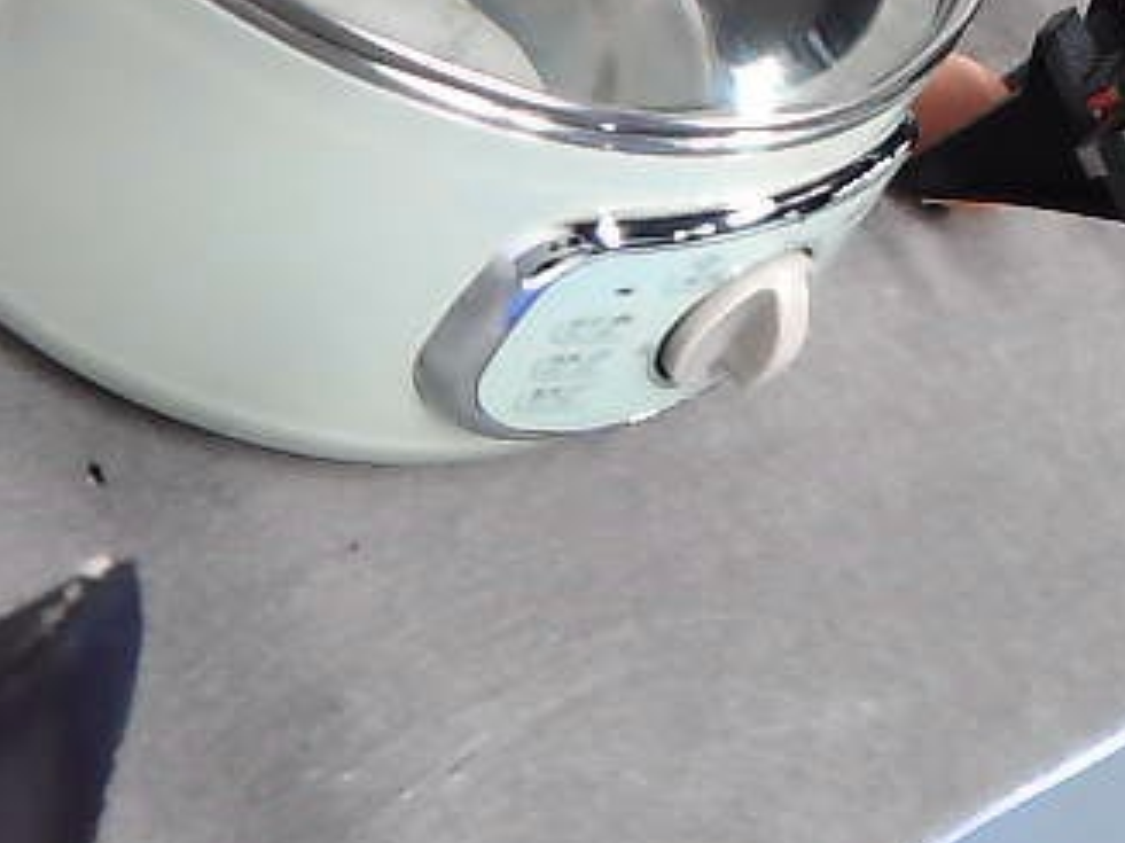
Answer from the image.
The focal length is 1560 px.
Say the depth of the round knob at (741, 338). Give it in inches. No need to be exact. The camera is 13 inches from the round knob at (741, 338).
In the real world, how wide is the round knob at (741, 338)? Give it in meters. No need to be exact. Maybe 0.03 meters.
